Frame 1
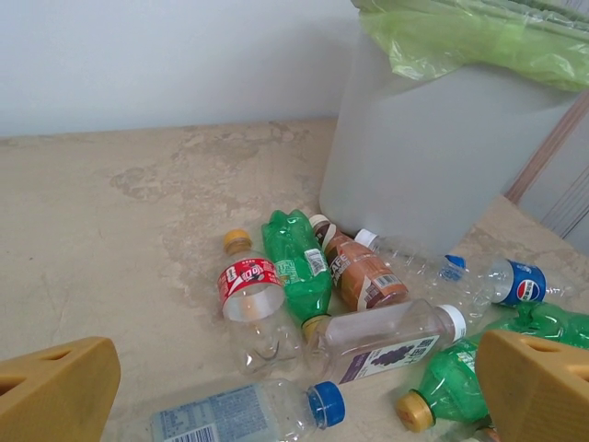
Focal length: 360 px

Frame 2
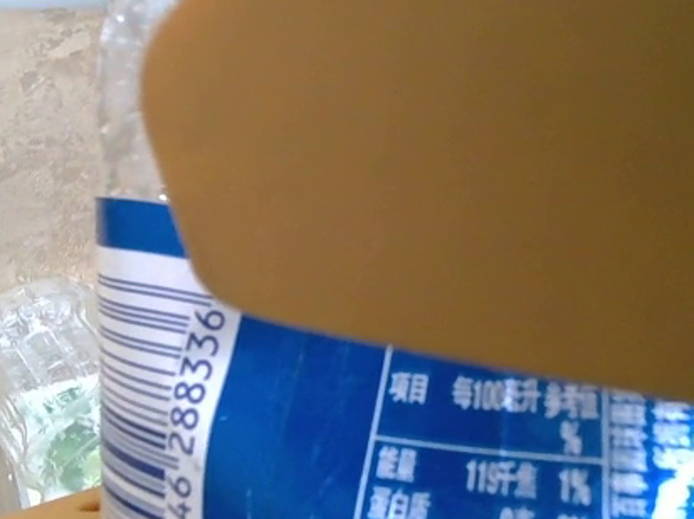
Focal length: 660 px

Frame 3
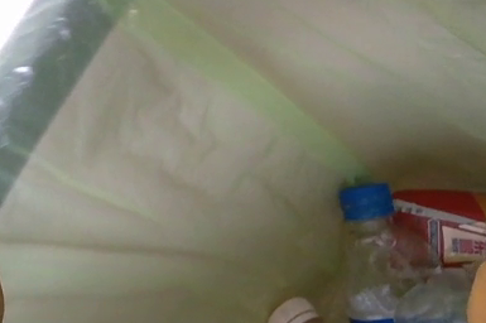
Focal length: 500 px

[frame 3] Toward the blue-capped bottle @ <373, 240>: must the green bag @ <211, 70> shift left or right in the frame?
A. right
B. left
A

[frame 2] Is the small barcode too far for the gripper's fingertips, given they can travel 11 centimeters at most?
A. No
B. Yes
A

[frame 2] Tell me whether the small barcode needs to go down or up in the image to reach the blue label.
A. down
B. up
A

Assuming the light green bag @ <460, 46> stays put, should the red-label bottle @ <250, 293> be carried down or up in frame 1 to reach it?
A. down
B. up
B

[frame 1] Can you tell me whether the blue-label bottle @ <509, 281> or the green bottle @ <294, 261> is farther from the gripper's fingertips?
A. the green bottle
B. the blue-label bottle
B

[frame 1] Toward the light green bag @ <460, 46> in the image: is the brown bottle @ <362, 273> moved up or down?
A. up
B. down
A

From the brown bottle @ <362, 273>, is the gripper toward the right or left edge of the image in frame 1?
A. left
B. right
A

